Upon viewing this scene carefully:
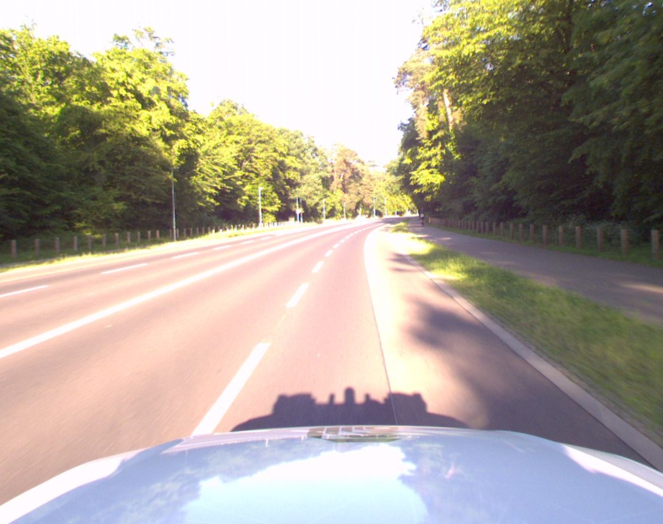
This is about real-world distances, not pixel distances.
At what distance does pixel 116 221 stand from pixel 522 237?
2520 centimetres

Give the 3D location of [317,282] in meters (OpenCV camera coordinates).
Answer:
(-0.31, 0.44, 13.06)

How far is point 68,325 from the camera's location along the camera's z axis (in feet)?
27.6

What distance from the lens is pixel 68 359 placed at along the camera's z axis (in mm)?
6370

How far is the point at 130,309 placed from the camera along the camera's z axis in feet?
31.9

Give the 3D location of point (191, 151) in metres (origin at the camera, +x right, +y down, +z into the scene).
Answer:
(-11.51, -9.12, 45.86)

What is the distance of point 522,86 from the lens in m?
21.3

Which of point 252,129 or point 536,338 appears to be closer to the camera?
point 536,338

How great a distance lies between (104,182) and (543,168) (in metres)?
27.9

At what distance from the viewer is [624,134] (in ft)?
53.0

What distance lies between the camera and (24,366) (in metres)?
6.14

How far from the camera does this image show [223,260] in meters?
20.3

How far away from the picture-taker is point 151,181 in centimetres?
3804

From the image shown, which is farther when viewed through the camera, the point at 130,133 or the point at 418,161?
the point at 418,161

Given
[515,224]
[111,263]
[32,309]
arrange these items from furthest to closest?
[515,224] > [111,263] > [32,309]

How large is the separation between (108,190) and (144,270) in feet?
79.2

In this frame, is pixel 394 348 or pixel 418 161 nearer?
pixel 394 348

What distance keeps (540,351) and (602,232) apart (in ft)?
50.0

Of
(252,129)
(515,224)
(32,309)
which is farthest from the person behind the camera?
(252,129)

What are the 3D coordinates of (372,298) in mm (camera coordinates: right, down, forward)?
(759, 645, 10340)

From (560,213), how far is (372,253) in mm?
8282

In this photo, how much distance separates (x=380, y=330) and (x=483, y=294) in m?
3.56

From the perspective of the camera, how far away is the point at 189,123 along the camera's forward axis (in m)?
46.7
